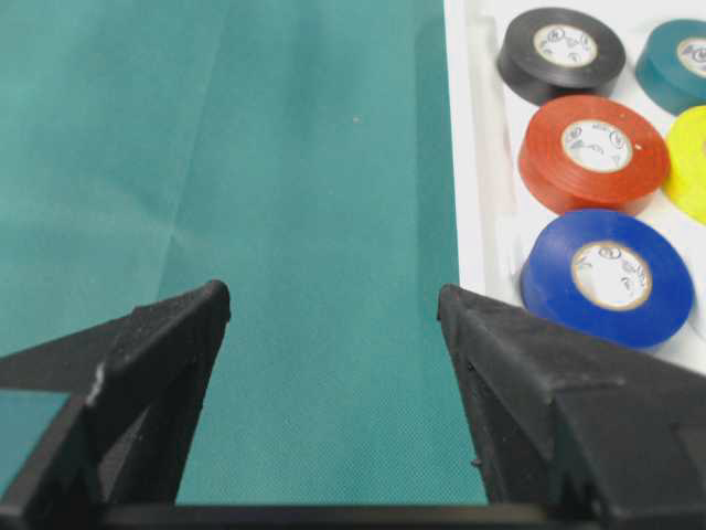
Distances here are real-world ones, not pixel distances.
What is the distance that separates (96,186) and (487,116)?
8.47 inches

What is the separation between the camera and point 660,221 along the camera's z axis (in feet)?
1.215

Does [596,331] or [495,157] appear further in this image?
[495,157]

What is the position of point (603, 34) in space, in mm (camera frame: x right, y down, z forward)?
(151, -143, 423)

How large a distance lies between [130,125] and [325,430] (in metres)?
0.204

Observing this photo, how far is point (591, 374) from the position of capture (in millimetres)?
94

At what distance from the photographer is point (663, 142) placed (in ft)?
1.228

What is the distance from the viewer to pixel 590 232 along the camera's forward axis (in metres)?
0.339

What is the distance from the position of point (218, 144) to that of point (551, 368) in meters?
0.316

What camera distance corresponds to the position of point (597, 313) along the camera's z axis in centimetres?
31.5

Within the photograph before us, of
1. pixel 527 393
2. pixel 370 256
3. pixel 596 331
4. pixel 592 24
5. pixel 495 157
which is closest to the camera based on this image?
pixel 527 393

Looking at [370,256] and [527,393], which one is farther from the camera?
[370,256]

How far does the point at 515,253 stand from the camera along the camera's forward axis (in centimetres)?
35.4

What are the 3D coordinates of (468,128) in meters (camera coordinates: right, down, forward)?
(0.060, -0.074, 0.360)

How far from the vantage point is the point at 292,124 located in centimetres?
39.8

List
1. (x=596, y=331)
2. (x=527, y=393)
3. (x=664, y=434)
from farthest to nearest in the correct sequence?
(x=596, y=331), (x=527, y=393), (x=664, y=434)

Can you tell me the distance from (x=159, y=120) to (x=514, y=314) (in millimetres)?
313

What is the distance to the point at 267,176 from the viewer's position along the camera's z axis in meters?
0.376

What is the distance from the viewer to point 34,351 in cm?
10.4

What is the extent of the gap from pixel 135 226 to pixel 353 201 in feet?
0.361

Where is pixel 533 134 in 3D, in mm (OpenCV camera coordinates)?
(97, -74, 375)

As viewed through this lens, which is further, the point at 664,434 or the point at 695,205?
the point at 695,205

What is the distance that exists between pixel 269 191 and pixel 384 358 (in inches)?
4.34
